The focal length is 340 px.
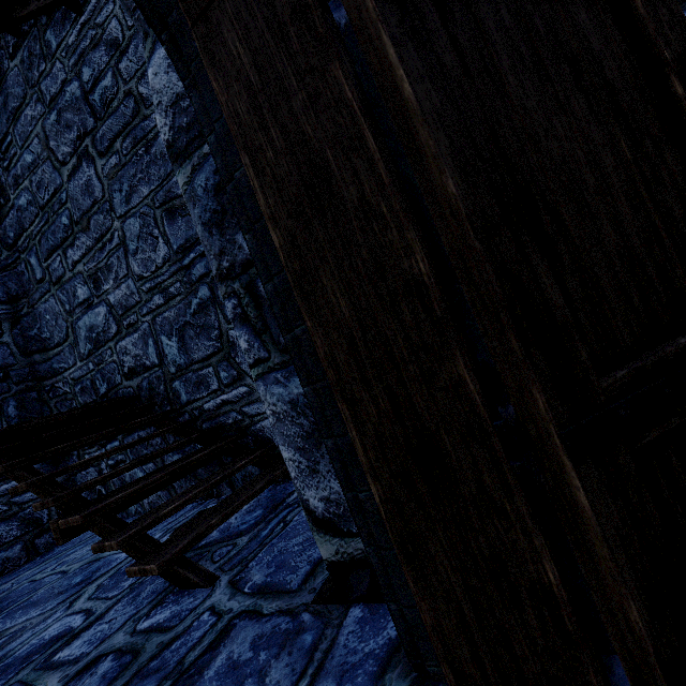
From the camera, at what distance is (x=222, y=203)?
168cm

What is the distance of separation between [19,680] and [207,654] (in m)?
1.38

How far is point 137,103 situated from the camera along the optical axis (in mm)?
4082

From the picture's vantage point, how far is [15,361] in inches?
221

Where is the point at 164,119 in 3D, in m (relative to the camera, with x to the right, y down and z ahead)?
(-0.93, -1.17, 1.79)

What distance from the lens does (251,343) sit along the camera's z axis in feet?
5.63

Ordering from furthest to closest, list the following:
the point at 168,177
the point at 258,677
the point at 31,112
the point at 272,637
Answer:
the point at 31,112 > the point at 168,177 > the point at 272,637 > the point at 258,677

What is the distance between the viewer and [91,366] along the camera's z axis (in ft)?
17.0

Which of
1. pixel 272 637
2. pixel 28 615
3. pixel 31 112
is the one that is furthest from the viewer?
pixel 31 112

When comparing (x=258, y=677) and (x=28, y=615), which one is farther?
(x=28, y=615)

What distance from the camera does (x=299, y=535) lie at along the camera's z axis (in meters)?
2.36

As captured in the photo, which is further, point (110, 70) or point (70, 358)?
point (70, 358)

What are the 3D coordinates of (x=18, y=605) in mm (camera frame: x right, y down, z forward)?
(-3061, 2474, 3238)

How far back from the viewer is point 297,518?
8.74 feet

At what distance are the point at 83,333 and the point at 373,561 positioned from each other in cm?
578

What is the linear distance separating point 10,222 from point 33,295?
1292 millimetres

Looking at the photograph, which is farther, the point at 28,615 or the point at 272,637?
the point at 28,615

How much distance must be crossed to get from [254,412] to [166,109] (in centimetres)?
290

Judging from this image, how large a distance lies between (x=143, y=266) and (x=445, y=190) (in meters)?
4.68

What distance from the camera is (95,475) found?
550 cm

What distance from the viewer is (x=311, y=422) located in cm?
161

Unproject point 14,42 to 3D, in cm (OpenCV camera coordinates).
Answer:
(-481, -440, 502)

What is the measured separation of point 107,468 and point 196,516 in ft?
8.56
